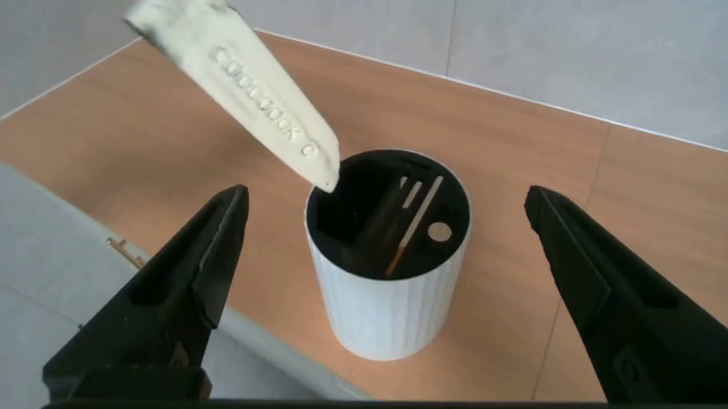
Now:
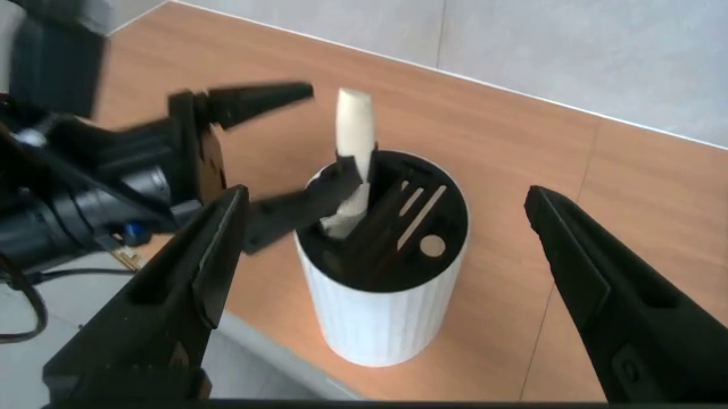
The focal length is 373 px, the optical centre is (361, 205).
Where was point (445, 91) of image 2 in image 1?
[454, 98]
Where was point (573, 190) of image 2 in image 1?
[583, 195]
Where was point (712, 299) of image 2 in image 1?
[726, 305]
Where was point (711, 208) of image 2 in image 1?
[724, 214]
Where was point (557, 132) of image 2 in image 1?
[567, 138]
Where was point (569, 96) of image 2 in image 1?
[578, 102]
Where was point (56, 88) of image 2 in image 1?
moved
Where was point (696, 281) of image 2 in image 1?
[709, 287]
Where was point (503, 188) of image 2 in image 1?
[511, 193]
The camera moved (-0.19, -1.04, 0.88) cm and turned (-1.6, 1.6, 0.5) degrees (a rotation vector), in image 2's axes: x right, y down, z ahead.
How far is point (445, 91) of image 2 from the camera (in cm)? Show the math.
In image 1: (454, 98)
Lens distortion: small
With the camera's turn undone = (454, 98) rotated by (1.6, -1.6, -0.5) degrees = (443, 87)
Disparity in y = 87 - 91 = -4 px, too small to triangulate
Estimated depth ~ 73.8 cm
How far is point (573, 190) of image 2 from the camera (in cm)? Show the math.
In image 1: (583, 195)
Lens distortion: small
With the camera's turn undone = (583, 195) rotated by (1.6, -1.6, -0.5) degrees = (569, 183)
Disparity in y = 183 - 190 = -7 px, too small to triangulate
Estimated depth ~ 58.6 cm
